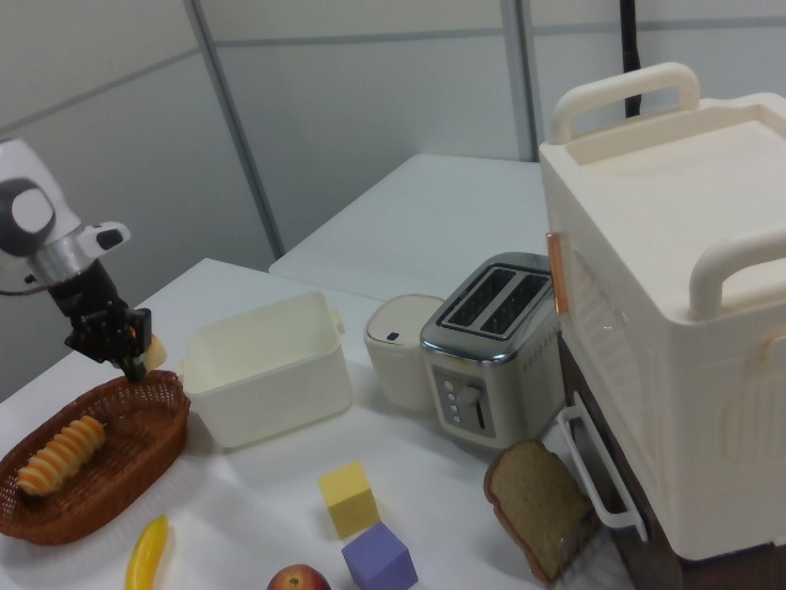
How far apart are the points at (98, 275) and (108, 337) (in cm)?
9.2
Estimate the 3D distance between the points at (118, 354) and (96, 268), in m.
0.13
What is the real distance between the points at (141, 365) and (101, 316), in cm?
9.1
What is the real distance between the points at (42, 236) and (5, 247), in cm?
5.0
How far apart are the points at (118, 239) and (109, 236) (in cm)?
1.2
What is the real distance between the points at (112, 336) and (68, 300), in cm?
7.8
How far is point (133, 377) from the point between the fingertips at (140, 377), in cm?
1.1
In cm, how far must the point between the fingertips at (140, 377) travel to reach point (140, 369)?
2.2
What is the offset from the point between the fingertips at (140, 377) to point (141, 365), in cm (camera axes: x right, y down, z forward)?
0.7, -1.9, -1.7
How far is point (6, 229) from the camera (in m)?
0.83
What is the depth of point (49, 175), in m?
0.94
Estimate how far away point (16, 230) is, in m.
0.84
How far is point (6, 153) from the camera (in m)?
0.89
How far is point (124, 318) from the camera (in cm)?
100.9
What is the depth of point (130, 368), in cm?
104.4
